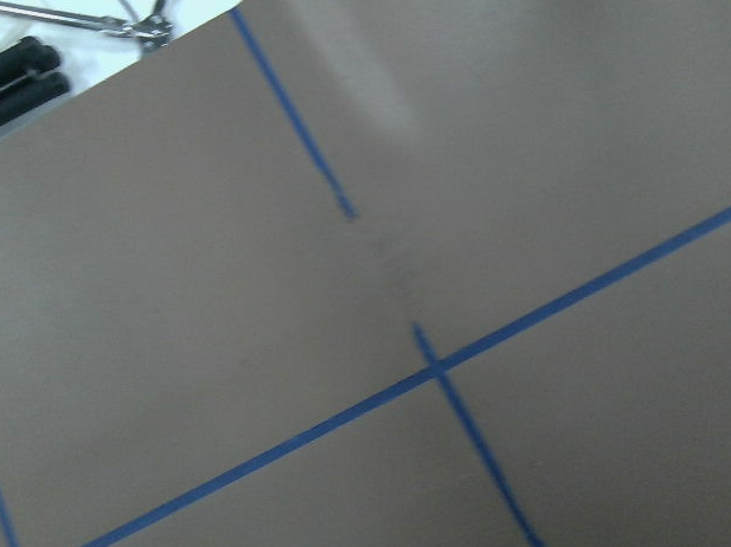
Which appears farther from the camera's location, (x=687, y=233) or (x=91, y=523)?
(x=91, y=523)

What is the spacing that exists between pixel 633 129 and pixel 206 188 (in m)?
0.377

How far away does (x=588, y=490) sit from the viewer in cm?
41.3

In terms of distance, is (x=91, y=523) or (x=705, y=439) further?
(x=91, y=523)

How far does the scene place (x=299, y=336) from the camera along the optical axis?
471 mm

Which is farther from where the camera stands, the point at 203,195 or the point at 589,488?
the point at 203,195

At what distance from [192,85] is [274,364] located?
282 mm

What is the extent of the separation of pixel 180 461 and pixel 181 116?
316 millimetres

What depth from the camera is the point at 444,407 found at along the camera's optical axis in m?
0.441

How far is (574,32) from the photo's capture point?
19.03 inches

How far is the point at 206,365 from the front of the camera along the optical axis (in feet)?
1.571

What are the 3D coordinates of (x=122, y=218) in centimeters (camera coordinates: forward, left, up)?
(51.8, 22.8, 5.2)

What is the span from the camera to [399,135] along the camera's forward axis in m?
0.491

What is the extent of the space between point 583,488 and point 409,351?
0.166 metres

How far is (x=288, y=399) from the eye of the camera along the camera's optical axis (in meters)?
0.462

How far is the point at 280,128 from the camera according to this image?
51.0cm

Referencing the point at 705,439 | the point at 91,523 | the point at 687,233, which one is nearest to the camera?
the point at 705,439

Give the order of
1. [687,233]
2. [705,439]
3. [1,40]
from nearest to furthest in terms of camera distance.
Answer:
[705,439]
[687,233]
[1,40]

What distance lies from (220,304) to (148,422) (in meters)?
0.118

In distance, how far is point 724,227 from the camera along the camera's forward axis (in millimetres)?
433

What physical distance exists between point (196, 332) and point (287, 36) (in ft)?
0.958

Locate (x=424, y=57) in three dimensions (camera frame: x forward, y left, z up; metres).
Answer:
(0.501, -0.054, 0.197)

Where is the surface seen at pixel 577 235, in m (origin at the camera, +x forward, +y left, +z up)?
(0.450, -0.173, 0.031)
